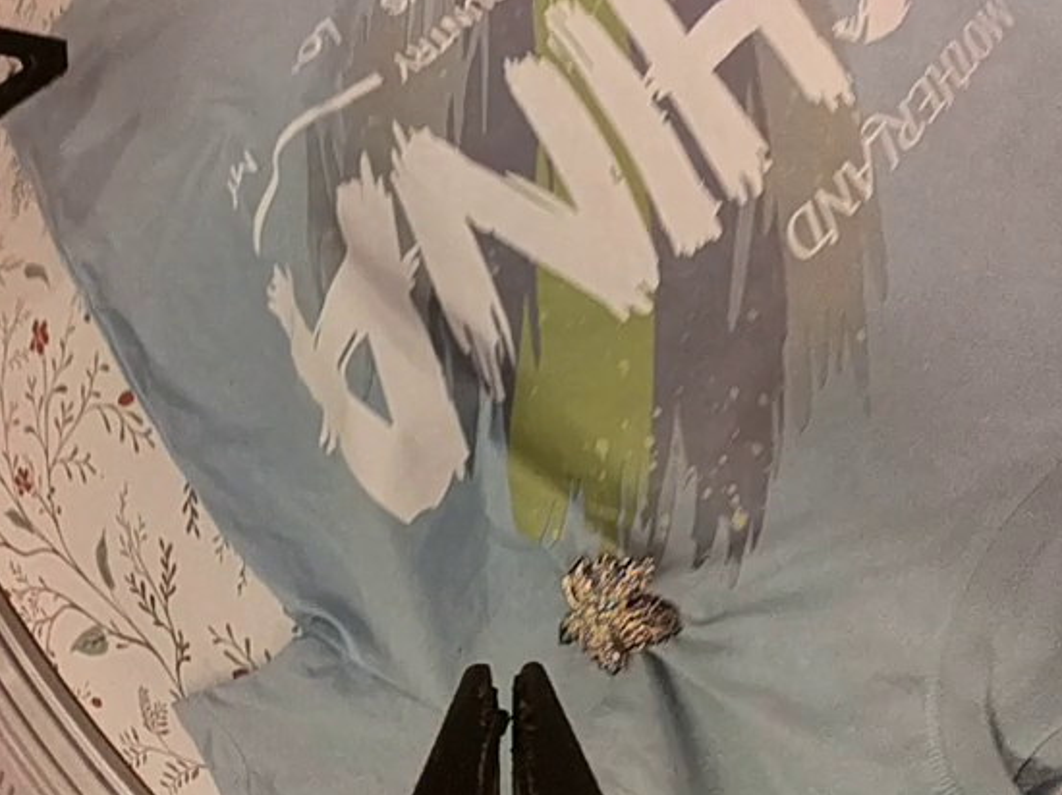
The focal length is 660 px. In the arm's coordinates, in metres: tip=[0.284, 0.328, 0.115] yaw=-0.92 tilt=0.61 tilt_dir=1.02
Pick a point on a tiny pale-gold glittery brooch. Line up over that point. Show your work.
Tiny pale-gold glittery brooch: at (614, 620)
Where the gripper would land: (588, 560)
Gap right in the picture ≈ 0.008 m
Gap up in the picture ≈ -0.019 m
Picture right, in the arm's axes = (cos(yaw), sin(yaw)) = (cos(-0.92), sin(-0.92)) = (0.606, -0.796)
Picture up, in the arm's axes = (-sin(yaw), cos(yaw)) = (0.796, 0.606)
Move = gap right · picture right + gap up · picture up = 0.008 · (0.606, -0.796) + (-0.019) · (0.796, 0.606) = (-0.010, -0.018) m
Target = tip + move = (0.284, 0.328) + (-0.010, -0.018) = (0.274, 0.310) m
Length of the move = √((-0.010)² + (-0.018)²) = 0.021 m
Lined up before the move (within 0.02 m)? 0.021 ≥ 0.02, so no
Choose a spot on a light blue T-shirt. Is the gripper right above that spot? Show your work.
Light blue T-shirt: at (512, 234)
Where the gripper would land: (588, 560)
Gap right in the picture ≈ -0.021 m
Gap up in the picture ≈ 0.106 m
Picture right, in the arm's axes = (cos(yaw), sin(yaw)) = (cos(-0.92), sin(-0.92)) = (0.606, -0.796)
Picture up, in the arm's axes = (-sin(yaw), cos(yaw)) = (0.796, 0.606)
Move = gap right · picture right + gap up · picture up = -0.021 · (0.606, -0.796) + 0.106 · (0.796, 0.606) = (0.072, 0.081) m
Target = tip + move = (0.284, 0.328) + (0.072, 0.081) = (0.356, 0.409) m
Length of the move = √(0.072² + 0.081²) = 0.108 m
Lined up (within 0.02 m)? 0.108 ≥ 0.02, so no
